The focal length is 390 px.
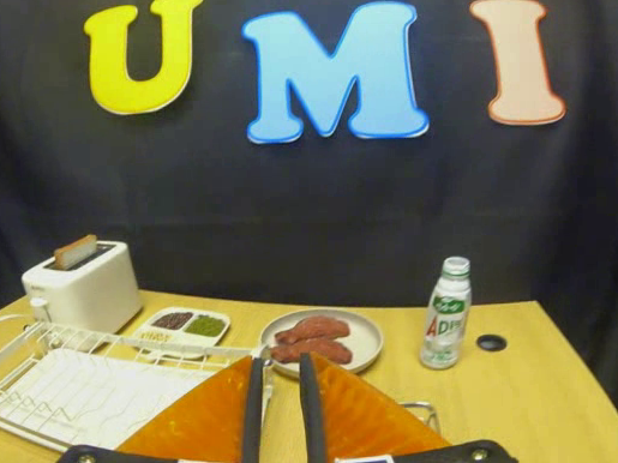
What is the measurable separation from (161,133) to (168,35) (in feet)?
0.836

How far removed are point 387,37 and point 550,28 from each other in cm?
36.0

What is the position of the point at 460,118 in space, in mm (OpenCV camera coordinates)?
(291, -240, 679)

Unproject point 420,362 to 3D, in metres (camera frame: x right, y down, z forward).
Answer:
(0.181, 0.243, 0.584)

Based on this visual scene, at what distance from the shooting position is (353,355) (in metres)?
0.603

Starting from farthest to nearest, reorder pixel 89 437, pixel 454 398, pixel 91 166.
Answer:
pixel 91 166 → pixel 454 398 → pixel 89 437

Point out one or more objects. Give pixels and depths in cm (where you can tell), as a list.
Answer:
- wooden table (534,427): 38.6 cm
- small bottle (445,313): 51.9 cm
- white toaster (83,288): 58.7 cm
- white wire dish rack (65,379)

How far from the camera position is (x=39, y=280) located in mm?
550

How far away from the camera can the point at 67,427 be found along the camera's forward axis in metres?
0.391

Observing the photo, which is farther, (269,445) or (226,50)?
(226,50)

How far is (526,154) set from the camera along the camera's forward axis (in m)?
0.676

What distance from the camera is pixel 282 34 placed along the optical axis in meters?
0.686

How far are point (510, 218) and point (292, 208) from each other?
1.458ft

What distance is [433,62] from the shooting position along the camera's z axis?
0.656 metres

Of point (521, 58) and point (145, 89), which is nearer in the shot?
point (521, 58)

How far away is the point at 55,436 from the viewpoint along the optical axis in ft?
1.208

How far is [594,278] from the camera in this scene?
723 mm

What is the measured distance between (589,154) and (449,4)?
45.1 centimetres
